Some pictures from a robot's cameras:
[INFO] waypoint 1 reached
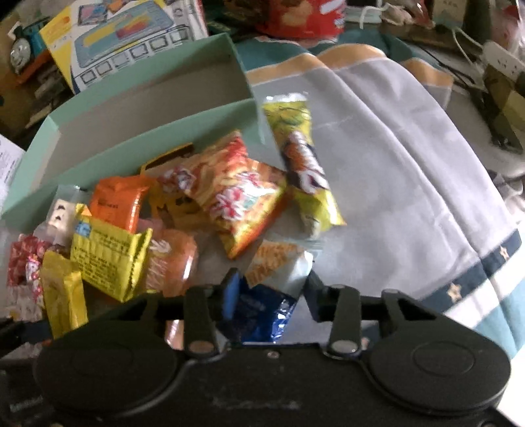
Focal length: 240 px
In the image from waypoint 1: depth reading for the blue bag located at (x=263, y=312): 12.4 cm
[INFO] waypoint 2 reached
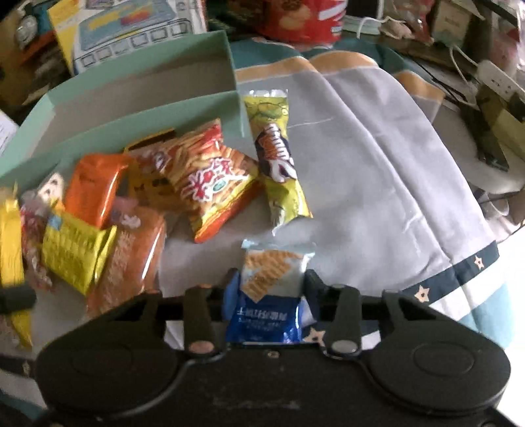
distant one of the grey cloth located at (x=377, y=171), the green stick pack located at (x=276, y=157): the grey cloth
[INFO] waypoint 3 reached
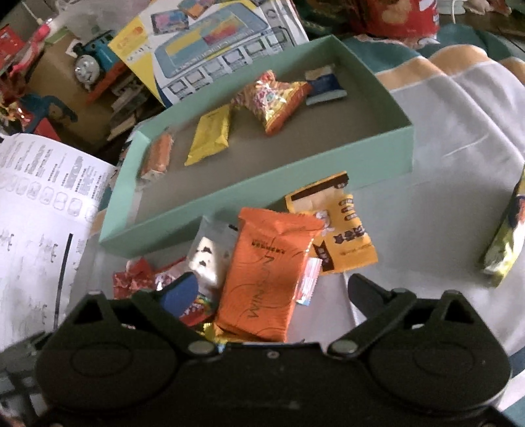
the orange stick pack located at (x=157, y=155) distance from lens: 35.2 cm
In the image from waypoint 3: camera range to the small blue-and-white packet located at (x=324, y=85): 28.7 cm
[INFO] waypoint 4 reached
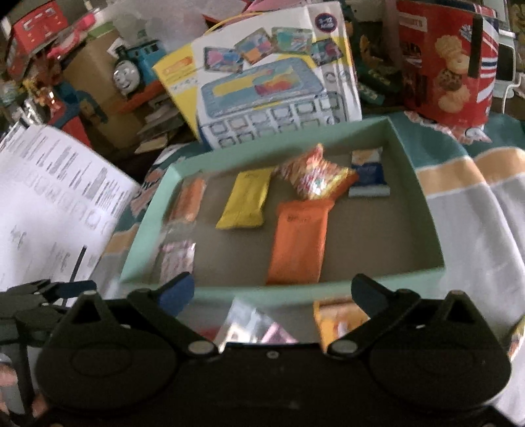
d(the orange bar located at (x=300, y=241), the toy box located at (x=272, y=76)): 25.4 cm
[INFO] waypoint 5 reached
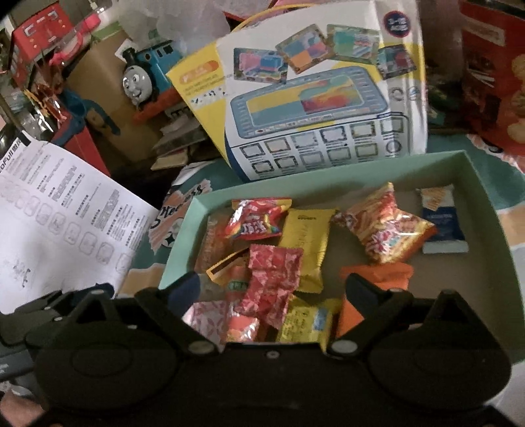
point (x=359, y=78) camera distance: 23.3 cm
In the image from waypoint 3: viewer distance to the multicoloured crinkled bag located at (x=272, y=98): 27.5 cm
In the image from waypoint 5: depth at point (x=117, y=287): 40.5 cm
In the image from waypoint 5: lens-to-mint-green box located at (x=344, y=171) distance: 28.0 cm
